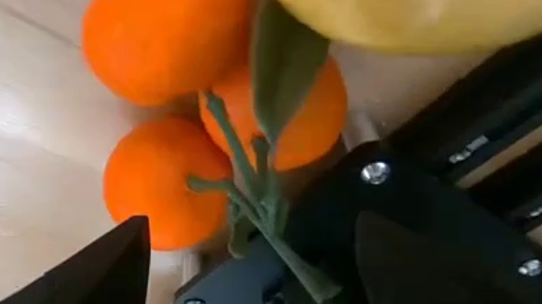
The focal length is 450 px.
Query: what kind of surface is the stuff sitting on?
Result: pale, light wood-look surface
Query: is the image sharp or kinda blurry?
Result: soft and a bit blurry
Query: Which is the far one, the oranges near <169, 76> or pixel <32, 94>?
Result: Pixel <32, 94> is the more distant one.
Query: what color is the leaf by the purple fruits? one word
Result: Green, but the fruits are orange, not purple.
